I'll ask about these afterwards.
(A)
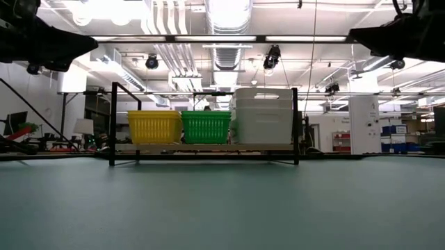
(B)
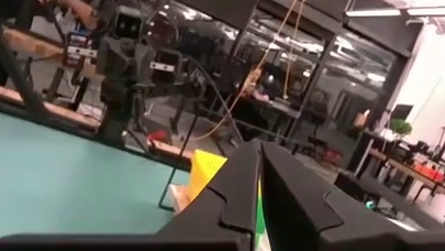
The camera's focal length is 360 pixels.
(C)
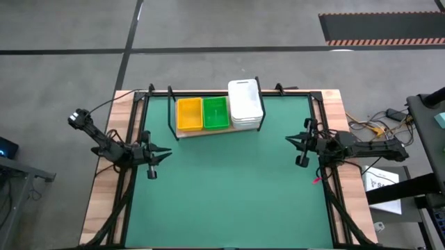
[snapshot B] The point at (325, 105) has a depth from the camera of 14.4 feet.
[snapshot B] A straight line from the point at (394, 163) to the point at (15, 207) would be 12.3 feet long.
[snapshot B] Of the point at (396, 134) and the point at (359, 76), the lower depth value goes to the point at (396, 134).
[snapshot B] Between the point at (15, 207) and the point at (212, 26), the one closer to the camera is the point at (15, 207).
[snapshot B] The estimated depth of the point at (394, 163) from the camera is 11.8 feet.
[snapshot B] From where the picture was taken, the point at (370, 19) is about 14.0 feet away.
